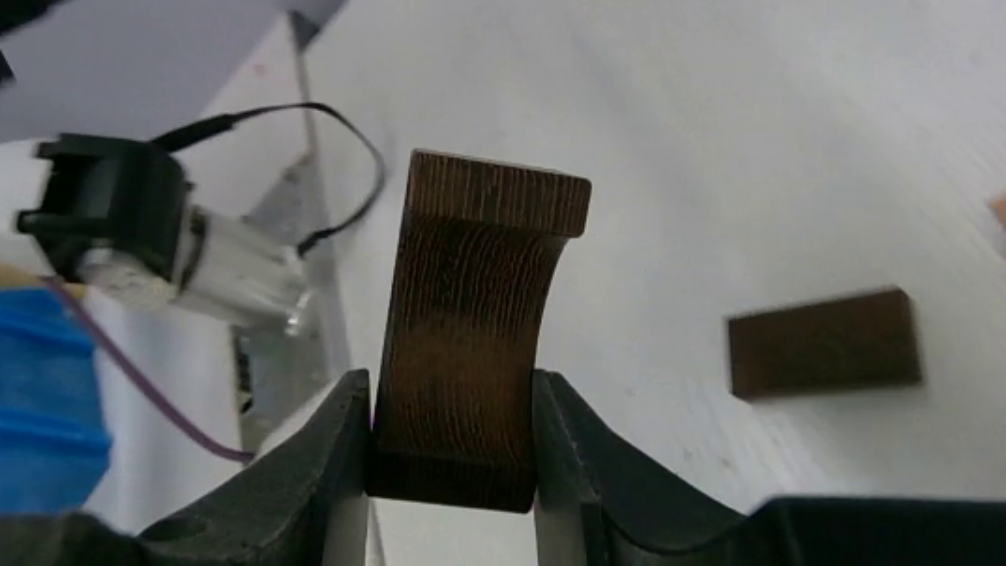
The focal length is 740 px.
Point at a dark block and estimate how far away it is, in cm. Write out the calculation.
Position in the image: (857, 342)
Endpoints: (729, 352), (914, 335)
Apparent size = √((914 − 729)² + (352 − 335)²) = 186 px
True size ≈ 5.8 cm
Distance from the camera = focal length × true size / apparent size = 740 × 5.8 / 186 = 23.1 cm
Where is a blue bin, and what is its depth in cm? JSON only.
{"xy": [12, 445], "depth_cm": 54.4}
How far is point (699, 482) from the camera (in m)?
0.262
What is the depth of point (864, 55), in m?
0.271
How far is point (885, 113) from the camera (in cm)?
25.8
